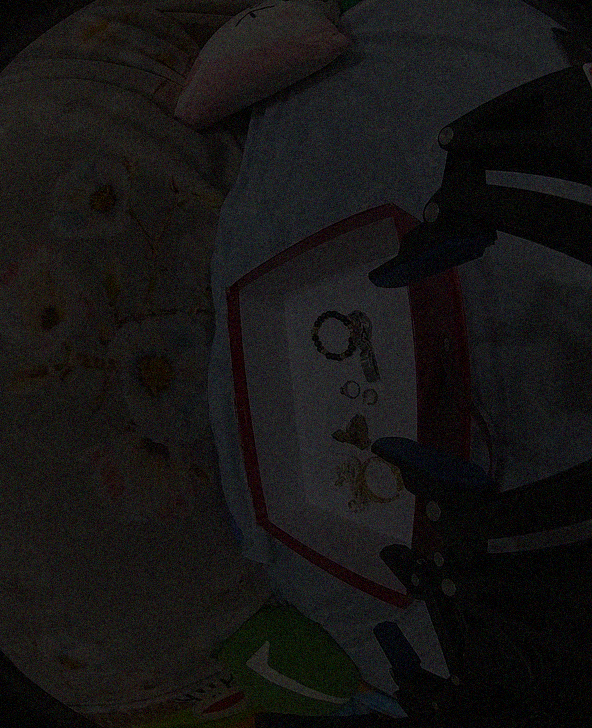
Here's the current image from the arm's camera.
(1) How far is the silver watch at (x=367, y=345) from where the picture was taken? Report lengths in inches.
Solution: Roughly 11.4 inches.
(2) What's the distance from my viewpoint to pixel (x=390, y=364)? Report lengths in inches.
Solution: Roughly 10.9 inches.
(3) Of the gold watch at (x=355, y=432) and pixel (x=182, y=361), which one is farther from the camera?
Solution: Pixel (x=182, y=361).
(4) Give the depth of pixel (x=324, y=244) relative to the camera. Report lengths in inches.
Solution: Roughly 9.2 inches.
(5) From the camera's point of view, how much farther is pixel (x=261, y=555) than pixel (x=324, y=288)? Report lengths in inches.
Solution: Roughly 5.0 inches.
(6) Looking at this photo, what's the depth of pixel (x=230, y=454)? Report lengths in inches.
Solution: Roughly 18.1 inches.
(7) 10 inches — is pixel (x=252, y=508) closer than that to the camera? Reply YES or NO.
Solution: NO.
